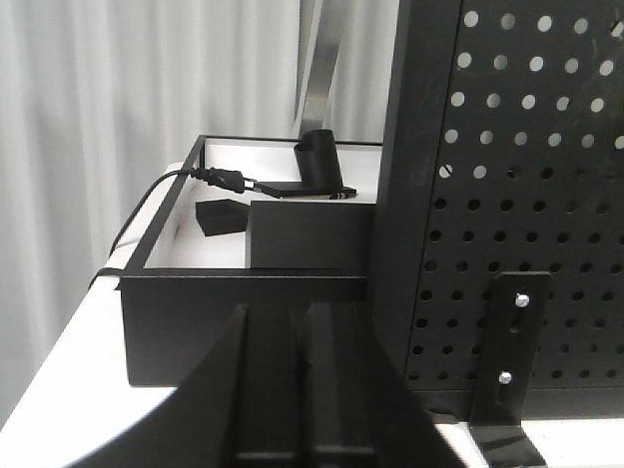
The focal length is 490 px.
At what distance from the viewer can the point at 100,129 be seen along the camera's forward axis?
88.2cm

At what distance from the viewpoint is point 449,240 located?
23.5 centimetres

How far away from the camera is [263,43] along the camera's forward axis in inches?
34.28

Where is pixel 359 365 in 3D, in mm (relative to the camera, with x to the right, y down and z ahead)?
(8, 23, 88)

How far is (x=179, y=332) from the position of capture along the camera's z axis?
0.277 meters

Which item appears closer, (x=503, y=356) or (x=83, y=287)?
(x=503, y=356)

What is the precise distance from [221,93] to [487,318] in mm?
756

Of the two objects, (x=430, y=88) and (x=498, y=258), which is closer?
(x=430, y=88)

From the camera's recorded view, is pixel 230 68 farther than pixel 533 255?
Yes

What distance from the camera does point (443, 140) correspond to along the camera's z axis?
216 millimetres

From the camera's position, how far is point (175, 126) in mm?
914

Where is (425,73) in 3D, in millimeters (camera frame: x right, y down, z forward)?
(47, -67, 204)

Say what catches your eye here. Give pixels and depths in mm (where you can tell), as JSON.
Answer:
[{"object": "black box", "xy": [181, 329], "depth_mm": 276}, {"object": "cable", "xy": [227, 180]}, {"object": "metal bracket", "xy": [512, 365], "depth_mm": 263}, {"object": "black cylinder", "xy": [319, 165], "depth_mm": 600}]

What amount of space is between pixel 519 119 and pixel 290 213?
130mm

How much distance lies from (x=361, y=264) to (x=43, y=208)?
82.9cm

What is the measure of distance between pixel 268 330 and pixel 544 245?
0.187 m

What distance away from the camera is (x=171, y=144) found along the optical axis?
92.6 cm

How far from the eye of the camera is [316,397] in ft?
0.253
